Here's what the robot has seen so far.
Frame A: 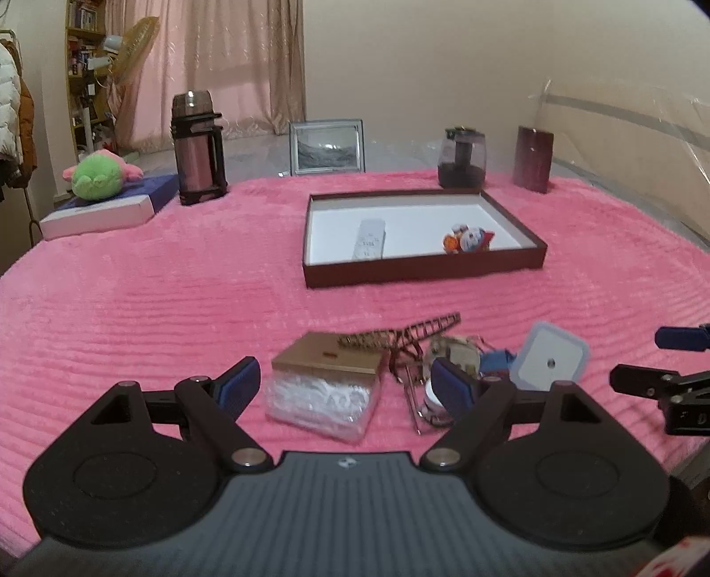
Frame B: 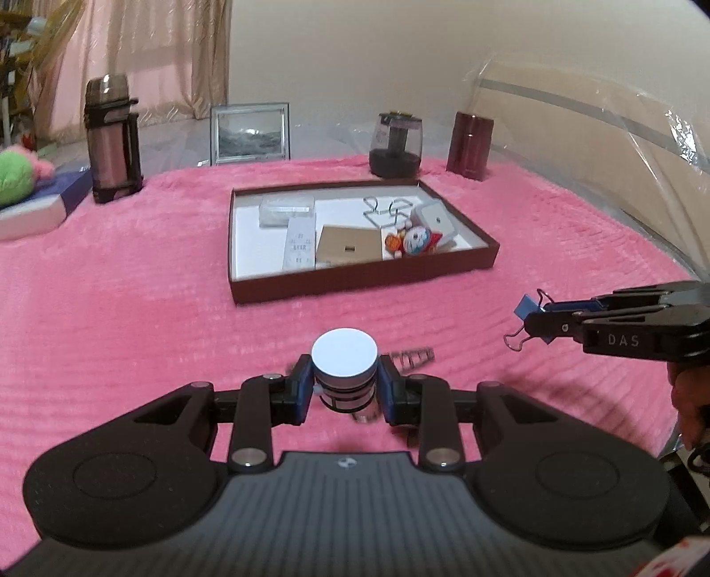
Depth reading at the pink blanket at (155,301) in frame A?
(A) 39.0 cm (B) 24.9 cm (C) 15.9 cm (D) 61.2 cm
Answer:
(A)
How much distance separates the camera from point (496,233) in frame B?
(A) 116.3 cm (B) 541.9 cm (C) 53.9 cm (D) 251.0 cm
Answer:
(C)
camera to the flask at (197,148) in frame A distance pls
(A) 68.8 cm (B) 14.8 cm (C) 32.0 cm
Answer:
(A)
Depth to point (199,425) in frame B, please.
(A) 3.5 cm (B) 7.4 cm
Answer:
(B)
